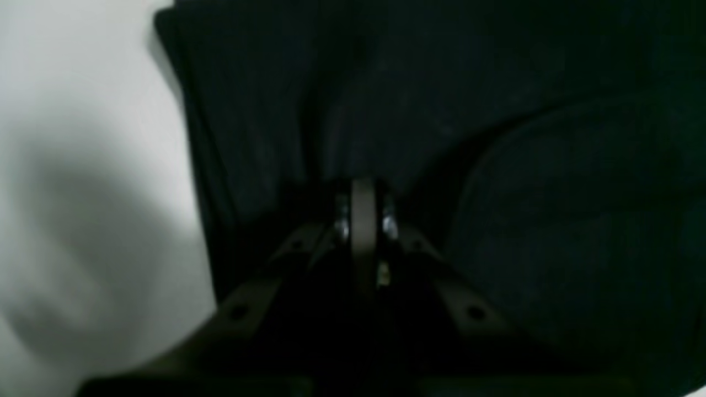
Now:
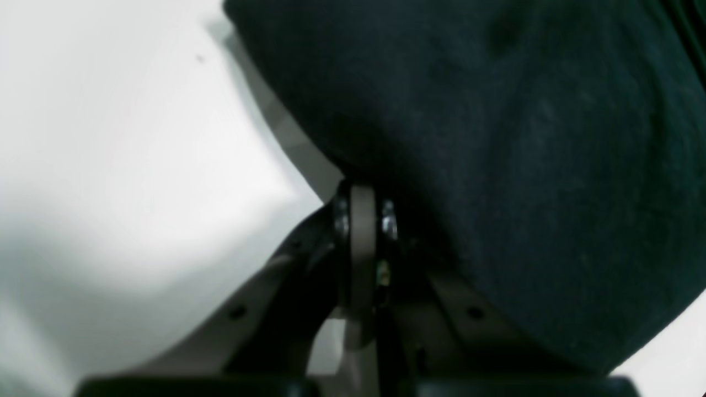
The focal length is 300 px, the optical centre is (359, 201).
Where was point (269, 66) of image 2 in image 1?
moved
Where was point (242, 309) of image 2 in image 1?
on the gripper
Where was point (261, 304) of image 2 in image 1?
on the gripper
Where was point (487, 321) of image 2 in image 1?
on the gripper
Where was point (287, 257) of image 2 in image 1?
on the gripper
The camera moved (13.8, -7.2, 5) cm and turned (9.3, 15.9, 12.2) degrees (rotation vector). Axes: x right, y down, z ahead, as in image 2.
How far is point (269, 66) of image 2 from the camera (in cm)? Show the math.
Match in image 1: it moved, so can't triangulate
Depth by eye ≈ 10.8 cm
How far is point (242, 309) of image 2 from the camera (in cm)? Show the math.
Match in image 1: it moves with the camera, so can't triangulate
Depth by eye ≈ 6.2 cm
